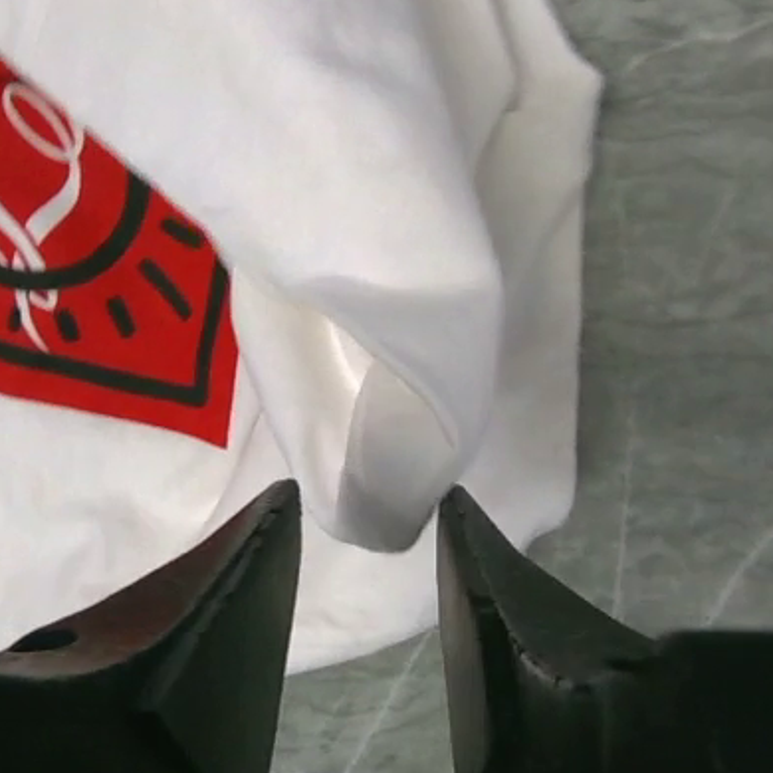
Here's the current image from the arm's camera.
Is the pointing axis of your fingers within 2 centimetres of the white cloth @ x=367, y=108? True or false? False.
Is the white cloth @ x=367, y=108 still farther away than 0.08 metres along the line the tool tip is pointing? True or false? False.
